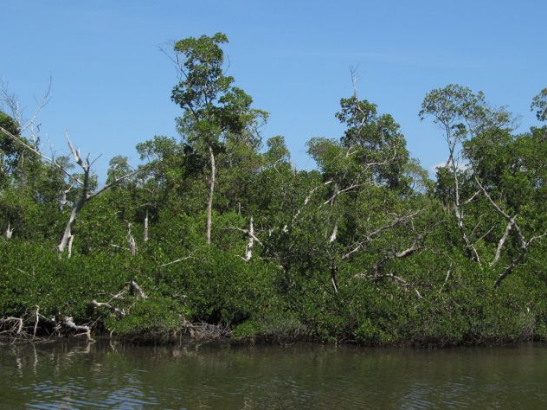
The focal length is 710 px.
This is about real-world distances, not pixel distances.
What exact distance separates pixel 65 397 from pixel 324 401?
5947 mm

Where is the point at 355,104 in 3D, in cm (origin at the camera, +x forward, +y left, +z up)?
(3623, -420, 518)

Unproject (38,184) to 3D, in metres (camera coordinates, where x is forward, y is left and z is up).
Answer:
(48.50, 16.14, 1.40)

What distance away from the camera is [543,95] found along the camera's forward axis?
138 ft

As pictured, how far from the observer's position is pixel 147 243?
2986 centimetres

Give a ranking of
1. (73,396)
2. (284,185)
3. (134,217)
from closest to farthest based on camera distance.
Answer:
(73,396) < (284,185) < (134,217)

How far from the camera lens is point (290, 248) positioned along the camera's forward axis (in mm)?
26935

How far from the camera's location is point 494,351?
25.3 meters

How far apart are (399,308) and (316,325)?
3163 mm

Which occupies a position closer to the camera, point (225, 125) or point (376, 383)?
point (376, 383)

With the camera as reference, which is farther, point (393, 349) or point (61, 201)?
point (61, 201)

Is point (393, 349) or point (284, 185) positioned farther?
point (284, 185)

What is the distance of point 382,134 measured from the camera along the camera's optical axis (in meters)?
37.4

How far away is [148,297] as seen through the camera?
25220mm

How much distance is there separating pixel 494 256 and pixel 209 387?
18.6m

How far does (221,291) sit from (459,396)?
1131 centimetres

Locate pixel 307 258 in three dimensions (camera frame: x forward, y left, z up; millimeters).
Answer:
(26808, -1300, -2023)

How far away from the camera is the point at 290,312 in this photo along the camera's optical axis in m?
25.9

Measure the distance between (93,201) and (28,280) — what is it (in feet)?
50.4

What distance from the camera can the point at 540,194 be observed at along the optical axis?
38509mm

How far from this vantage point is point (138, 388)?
56.9ft

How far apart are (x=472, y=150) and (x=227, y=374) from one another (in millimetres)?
23662

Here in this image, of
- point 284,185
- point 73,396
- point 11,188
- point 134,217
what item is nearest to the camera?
point 73,396
